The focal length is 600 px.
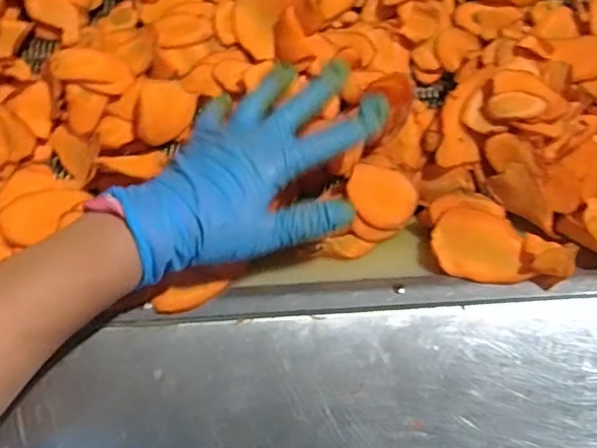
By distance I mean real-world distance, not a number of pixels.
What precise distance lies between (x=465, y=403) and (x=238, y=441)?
13.8cm

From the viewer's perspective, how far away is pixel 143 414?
1.193 feet

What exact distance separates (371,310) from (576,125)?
194 millimetres

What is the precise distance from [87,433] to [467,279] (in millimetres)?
254

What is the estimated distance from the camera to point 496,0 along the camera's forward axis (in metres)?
0.505

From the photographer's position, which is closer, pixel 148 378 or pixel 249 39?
pixel 148 378

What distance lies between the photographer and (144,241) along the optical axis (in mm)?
332

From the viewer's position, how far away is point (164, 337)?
37.2cm

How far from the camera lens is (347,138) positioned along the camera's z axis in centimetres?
39.1

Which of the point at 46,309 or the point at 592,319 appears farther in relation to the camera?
the point at 592,319

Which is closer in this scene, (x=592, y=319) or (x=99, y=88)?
(x=592, y=319)

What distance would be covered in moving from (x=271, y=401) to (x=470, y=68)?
0.946ft

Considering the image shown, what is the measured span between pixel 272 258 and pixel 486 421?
167 millimetres

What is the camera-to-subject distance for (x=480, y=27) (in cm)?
47.7

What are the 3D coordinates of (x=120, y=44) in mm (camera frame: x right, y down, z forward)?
(-144, -145, 483)

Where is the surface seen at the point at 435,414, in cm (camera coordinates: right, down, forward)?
(8.2, 11.4, 36.0)

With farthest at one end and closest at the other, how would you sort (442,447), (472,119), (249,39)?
(249,39) > (472,119) > (442,447)

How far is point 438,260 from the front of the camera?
0.388m

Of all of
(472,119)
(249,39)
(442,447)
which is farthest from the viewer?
(249,39)

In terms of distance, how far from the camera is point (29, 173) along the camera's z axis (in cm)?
43.6

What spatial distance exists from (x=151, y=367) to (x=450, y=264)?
20.0cm

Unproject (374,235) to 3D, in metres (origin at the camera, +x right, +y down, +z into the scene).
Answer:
(0.052, 0.008, 0.411)

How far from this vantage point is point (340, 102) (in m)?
0.469
